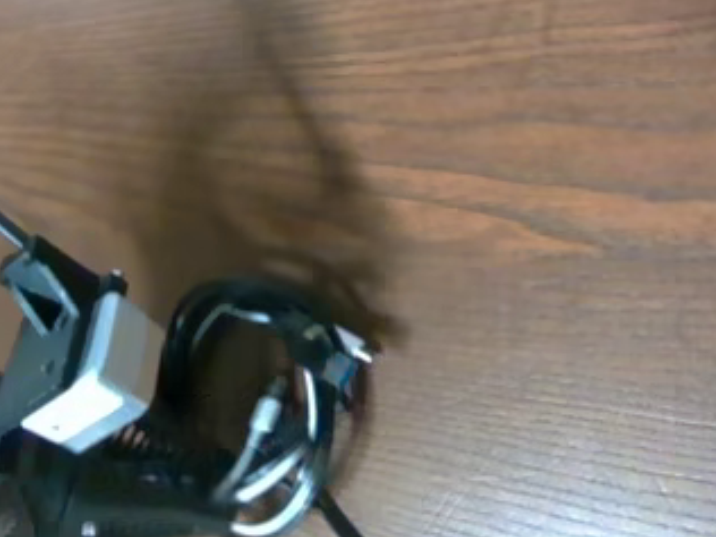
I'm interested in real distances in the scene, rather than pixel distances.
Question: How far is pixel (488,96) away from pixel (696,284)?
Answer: 113 millimetres

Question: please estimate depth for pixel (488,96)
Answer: 304 millimetres

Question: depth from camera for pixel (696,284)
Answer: 249 millimetres

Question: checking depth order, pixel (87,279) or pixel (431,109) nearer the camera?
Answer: Pixel (87,279)

